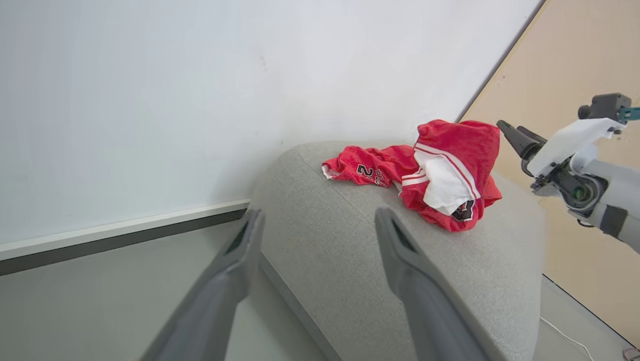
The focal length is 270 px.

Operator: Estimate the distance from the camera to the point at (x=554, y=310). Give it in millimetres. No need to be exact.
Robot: 1155mm
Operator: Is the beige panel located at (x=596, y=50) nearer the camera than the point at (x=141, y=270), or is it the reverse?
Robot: the point at (x=141, y=270)
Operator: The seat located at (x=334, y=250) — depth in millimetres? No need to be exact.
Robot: 454mm
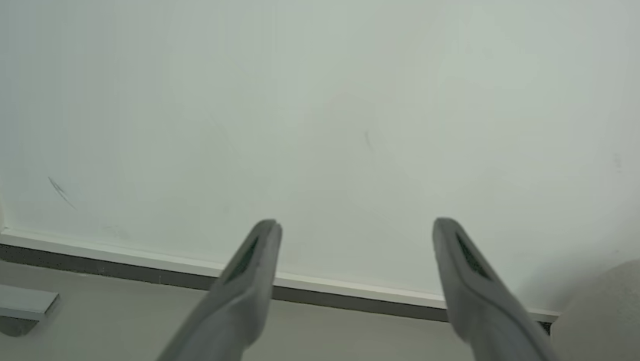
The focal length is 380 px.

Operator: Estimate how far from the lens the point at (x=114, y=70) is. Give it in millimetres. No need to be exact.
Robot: 544mm
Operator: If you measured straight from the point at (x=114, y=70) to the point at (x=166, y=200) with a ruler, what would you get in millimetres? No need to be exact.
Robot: 214mm
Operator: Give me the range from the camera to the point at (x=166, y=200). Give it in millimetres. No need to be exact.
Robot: 644mm
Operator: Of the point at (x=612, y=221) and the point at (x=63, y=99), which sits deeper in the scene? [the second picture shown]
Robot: the point at (x=612, y=221)
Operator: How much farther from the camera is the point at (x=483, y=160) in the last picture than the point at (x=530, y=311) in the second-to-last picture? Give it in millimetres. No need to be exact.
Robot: 191mm
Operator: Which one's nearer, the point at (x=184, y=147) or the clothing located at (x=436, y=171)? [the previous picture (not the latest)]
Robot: the clothing located at (x=436, y=171)
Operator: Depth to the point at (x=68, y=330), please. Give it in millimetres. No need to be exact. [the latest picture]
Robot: 610mm
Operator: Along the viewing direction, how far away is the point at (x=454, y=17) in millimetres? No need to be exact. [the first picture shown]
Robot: 902mm
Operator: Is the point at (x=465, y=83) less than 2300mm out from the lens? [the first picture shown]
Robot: yes
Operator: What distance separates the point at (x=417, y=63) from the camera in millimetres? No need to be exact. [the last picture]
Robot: 533mm
